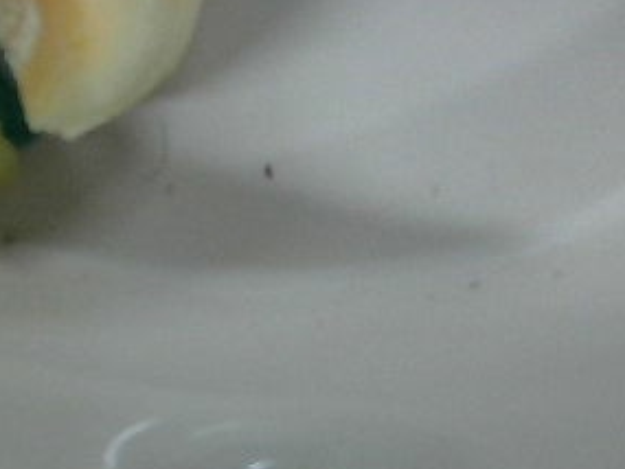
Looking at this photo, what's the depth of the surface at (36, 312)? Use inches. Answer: Roughly 5.7 inches.
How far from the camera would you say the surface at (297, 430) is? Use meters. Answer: Its depth is about 0.131 meters.
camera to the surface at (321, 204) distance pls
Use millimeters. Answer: That's 160 millimeters.
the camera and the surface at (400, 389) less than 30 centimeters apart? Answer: yes
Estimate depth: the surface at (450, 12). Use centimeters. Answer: It's 15.9 centimeters away.
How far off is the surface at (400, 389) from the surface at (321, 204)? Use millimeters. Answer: ~35 millimeters
